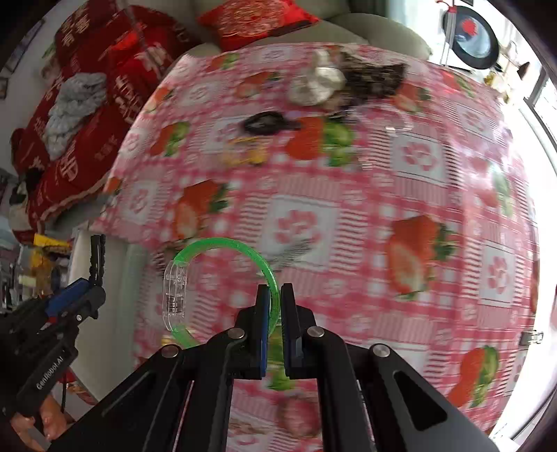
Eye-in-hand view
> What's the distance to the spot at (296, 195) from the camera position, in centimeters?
The depth is 22.4 centimeters.
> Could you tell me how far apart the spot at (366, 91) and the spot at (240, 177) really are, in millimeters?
The distance is about 209 millimeters.
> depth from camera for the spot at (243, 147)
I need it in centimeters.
The spot at (243, 147) sits about 26.1 centimeters away.
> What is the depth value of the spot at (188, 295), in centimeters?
That's 22.4 centimeters.
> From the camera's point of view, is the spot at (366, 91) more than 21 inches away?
No
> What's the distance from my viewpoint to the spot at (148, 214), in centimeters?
That's 27.6 centimeters.
